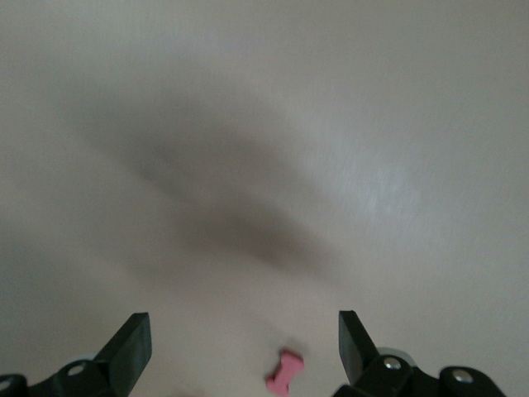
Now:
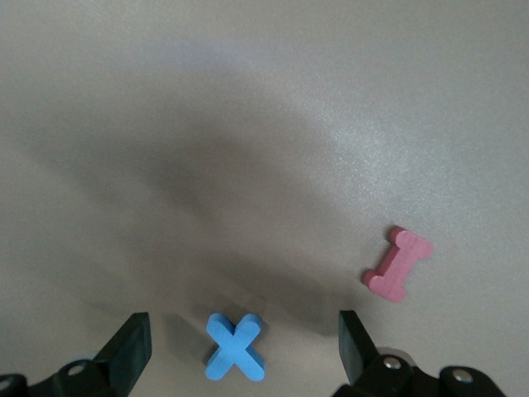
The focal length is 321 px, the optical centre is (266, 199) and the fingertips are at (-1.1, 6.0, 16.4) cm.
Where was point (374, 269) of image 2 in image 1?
[271, 375]
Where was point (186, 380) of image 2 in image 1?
out of view
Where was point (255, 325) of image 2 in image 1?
out of view
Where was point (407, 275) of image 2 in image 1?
[289, 381]
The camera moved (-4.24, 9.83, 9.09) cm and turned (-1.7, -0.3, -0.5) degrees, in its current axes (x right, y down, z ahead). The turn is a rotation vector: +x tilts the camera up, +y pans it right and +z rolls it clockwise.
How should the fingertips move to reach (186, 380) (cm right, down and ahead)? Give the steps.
Same point in image 1: out of view, so can't triangulate
Estimated depth ≈ 16.3 cm
Right of the camera = (x - centre x) × depth / focal length = (186 - 266) × 16.3 / 321 = -4.1 cm
Down from the camera = (y - centre y) × depth / focal length = (380 - 199) × 16.3 / 321 = 9.2 cm
Offset = (right, down, depth) - fingertips = (-4.1, 9.2, 16.3) - (-1.1, 6.0, 16.4) = (-3.0, 3.2, -0.1) cm
Between the fingers? no
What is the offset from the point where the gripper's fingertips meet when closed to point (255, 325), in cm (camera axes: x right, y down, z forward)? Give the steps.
Same point in image 1: out of view, so can't triangulate
Estimated depth ≈ 14.7 cm
Right of the camera = (x - centre x) × depth / focal length = (255 - 266) × 14.7 / 321 = -0.5 cm
Down from the camera = (y - centre y) × depth / focal length = (325 - 199) × 14.7 / 321 = 5.8 cm
Offset = (right, down, depth) - fingertips = (-0.5, 5.8, 14.7) - (-1.1, 6.0, 16.4) = (0.6, -0.2, -1.7) cm
Between the fingers? yes
